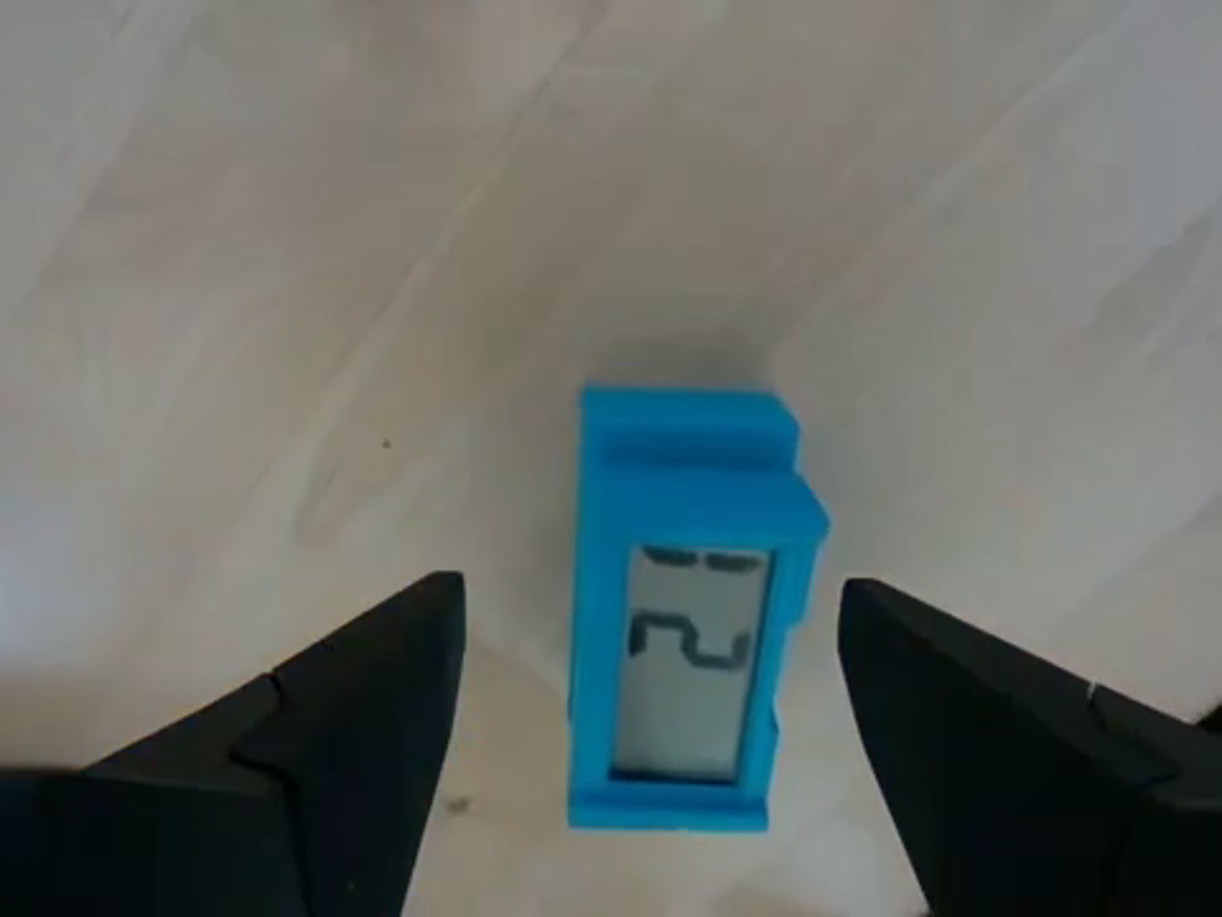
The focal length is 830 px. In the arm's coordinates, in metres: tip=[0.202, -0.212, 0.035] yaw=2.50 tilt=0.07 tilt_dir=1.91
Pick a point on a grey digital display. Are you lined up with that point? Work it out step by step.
Grey digital display: pixel (686, 612)
Going straight down, the gripper lands at: (636, 560)
Error right in the picture ≈ 0.008 m
Error up in the picture ≈ -0.009 m
Picture right, in the arm's axes = (cos(yaw), sin(yaw)) = (cos(2.50), sin(2.50)) = (-0.801, 0.598)
Picture up, in the arm's axes = (-sin(yaw), cos(yaw)) = (-0.598, -0.801)
Move = error right × picture right + error up × picture up = 0.008 × (-0.801, 0.598) + (-0.009) × (-0.598, -0.801) = (-0.001, 0.012) m
Goal = tip + move = (0.202, -0.212) + (-0.001, 0.012) = (0.201, -0.200) m
Distance to move = √((-0.001)² + 0.012²) = 0.012 m
Lined up (within 0.02 m)? 0.012 < 0.02, so yes
